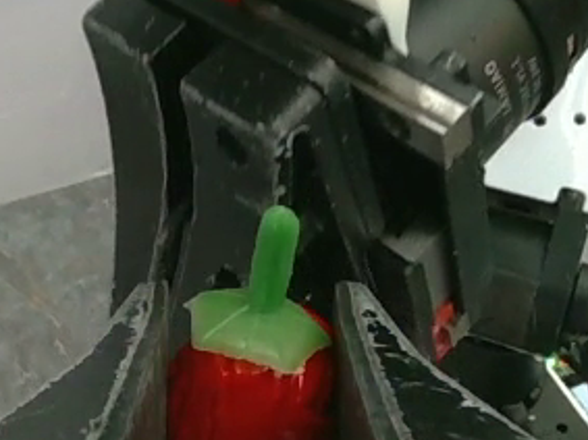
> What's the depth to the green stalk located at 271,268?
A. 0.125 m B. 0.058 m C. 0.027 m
A
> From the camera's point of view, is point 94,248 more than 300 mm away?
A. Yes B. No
A
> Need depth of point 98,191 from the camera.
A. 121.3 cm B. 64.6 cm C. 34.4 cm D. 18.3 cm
B
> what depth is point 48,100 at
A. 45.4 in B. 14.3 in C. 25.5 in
C
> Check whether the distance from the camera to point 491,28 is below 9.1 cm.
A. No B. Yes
A
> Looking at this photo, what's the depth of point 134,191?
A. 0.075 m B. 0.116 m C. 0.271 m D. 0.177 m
D
